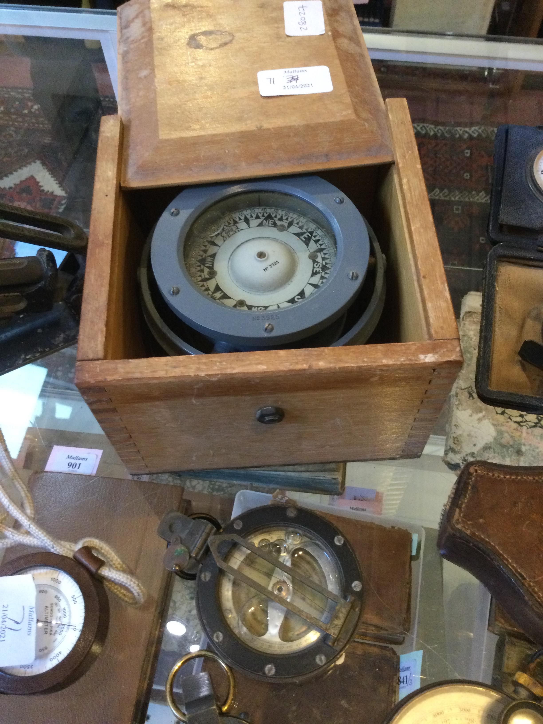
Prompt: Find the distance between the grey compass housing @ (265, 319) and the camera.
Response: The depth is 48.0 cm.

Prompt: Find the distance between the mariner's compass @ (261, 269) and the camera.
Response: The depth is 50.5 cm.

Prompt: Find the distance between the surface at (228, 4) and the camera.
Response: The depth is 56.4 cm.

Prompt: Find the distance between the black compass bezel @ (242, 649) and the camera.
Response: The depth is 47.2 cm.

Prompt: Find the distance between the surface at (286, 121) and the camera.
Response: The depth is 51.6 cm.

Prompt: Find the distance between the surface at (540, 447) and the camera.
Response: The depth is 58.1 cm.

